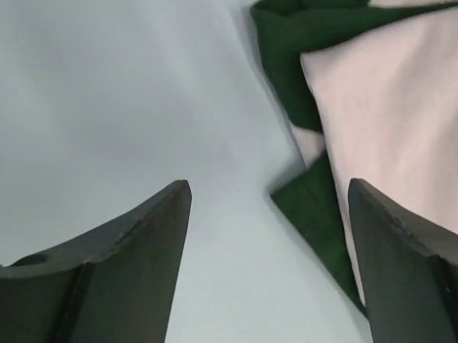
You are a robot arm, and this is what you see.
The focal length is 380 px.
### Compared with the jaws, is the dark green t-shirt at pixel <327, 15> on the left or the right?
Right

